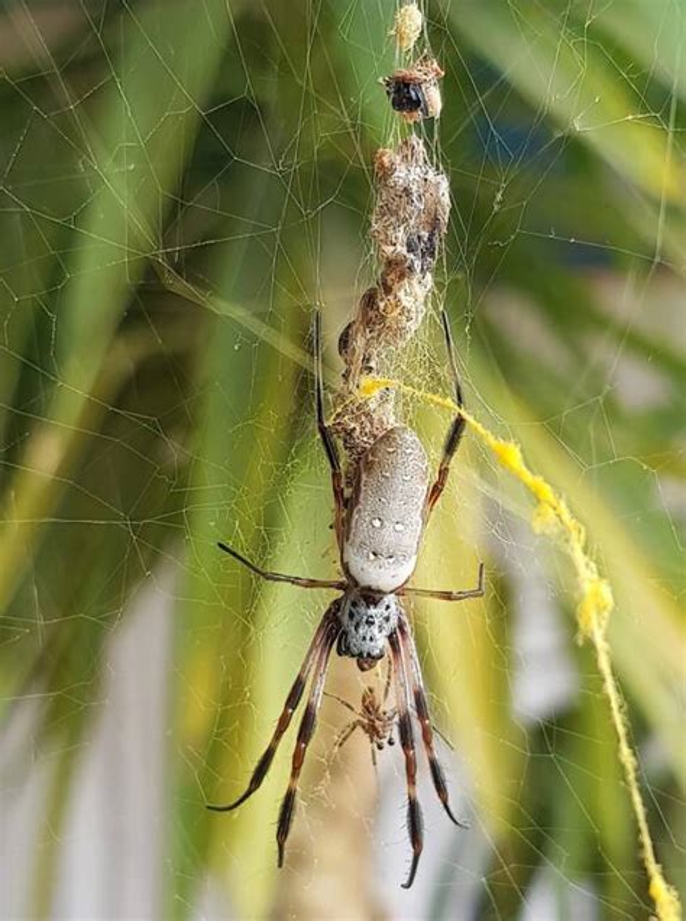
> The spot at pixel (637, 152) further away than the brown debris in web at (397, 256)?
yes
> Quick one: depth of the spot at pixel (295, 323) (mm)? Number only.
209
> Tell me the distance between the spot at pixel (676, 44) and the brown debris in web at (397, 256). [mm] Number only.
57
> By how much does the camera's distance to the spot at pixel (86, 658) exceed its distance to the spot at pixel (676, 44) (mm)? Number only.
37
> Distance, the spot at pixel (86, 658) to the spot at pixel (295, 323) (mm)? Number only.
68
